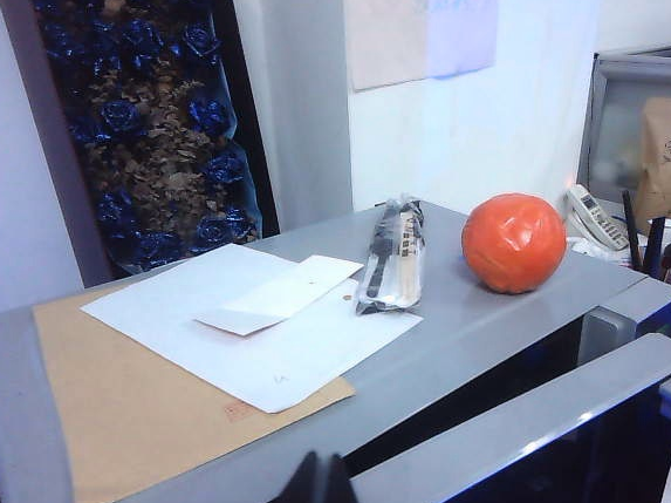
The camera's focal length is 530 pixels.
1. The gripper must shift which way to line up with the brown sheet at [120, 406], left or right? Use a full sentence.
In the photo, the brown sheet at [120, 406] is found to the left of the gripper.
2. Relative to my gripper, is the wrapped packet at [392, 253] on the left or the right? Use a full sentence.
To bring the tool in line with the wrapped packet at [392, 253], nudge it right.
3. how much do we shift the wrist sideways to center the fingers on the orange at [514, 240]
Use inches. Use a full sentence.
The sideways correction needed to align the end effector with the orange at [514, 240] is 4.1 in to the right.
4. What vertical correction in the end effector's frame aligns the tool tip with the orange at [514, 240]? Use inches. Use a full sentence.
The TCP, moving up or down in the gripper's frame to center on the orange at [514, 240], needs to go 3.8 in down.
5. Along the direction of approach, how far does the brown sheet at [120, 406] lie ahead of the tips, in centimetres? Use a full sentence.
The forward distance from the fingertips along the gripper's axis to the brown sheet at [120, 406] is 15.1 cm.
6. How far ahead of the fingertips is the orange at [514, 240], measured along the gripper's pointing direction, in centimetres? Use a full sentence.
The remaining forward travel before the fingers are even with the orange at [514, 240] is 26.5 cm.
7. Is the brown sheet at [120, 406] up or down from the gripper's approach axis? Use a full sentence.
For pointing at the brown sheet at [120, 406], the required vertical shift in gripper coordinates is down.
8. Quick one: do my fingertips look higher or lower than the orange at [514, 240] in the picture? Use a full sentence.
The fingertips are lower in the picture.
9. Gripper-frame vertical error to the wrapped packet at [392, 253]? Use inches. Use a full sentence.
The gripper's vertical error to the wrapped packet at [392, 253], expressed in its own frame, is 5.7 in down.
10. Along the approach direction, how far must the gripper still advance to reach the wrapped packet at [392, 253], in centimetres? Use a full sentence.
Along the gripper's pointing direction, the wrapped packet at [392, 253] lies ahead of the fingertips by 33.2 cm.
